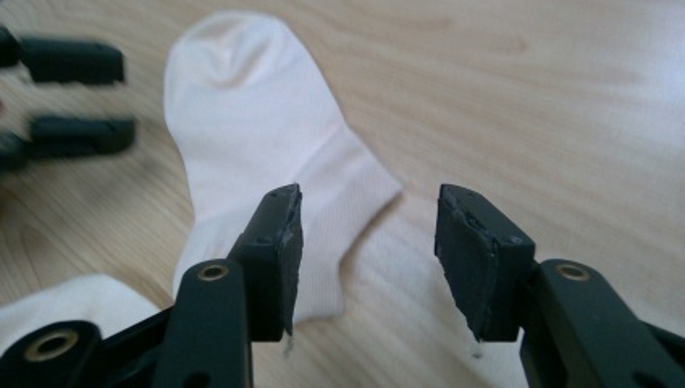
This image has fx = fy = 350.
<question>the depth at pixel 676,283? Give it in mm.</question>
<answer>113 millimetres</answer>
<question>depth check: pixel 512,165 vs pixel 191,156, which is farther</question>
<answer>pixel 191,156</answer>
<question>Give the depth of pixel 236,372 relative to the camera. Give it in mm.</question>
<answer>48 millimetres</answer>
